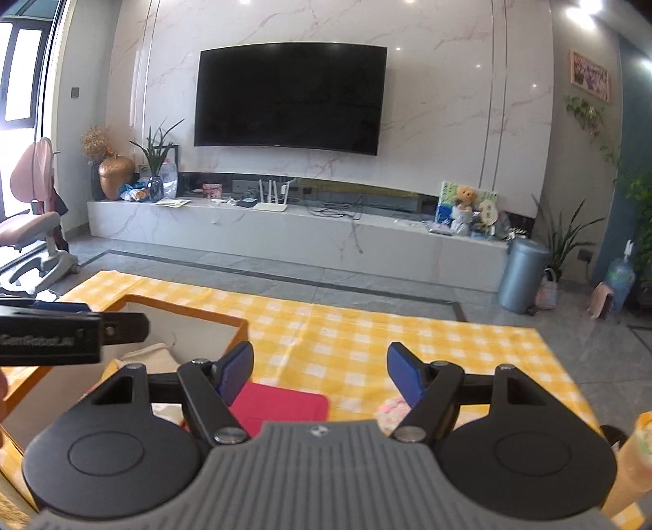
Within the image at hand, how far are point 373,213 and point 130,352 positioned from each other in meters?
1.612

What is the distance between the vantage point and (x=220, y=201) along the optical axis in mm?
1834

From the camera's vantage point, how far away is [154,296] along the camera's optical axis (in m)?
0.587

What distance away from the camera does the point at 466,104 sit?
145.0cm

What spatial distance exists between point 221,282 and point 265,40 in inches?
59.06

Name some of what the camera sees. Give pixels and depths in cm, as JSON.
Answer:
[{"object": "beige cloth", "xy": [151, 353], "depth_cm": 37.9}, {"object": "red cloth", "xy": [281, 406], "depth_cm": 24.4}, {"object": "box", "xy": [183, 310], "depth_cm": 37.2}]

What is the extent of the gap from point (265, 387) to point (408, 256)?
1.487m

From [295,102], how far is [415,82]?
0.708 m

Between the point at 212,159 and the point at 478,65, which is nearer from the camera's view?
the point at 478,65

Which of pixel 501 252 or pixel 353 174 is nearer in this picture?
pixel 501 252

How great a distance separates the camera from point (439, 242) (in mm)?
1575

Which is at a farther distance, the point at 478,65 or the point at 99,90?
the point at 99,90

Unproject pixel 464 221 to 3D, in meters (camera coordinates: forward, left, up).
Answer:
(1.612, -0.819, 0.304)

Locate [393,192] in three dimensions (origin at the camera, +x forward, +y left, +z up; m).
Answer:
(1.760, -0.429, 0.492)

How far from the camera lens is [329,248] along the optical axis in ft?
5.567

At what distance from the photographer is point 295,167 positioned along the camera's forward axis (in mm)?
1788

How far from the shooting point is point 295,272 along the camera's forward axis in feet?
5.463

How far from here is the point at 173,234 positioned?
1838 millimetres
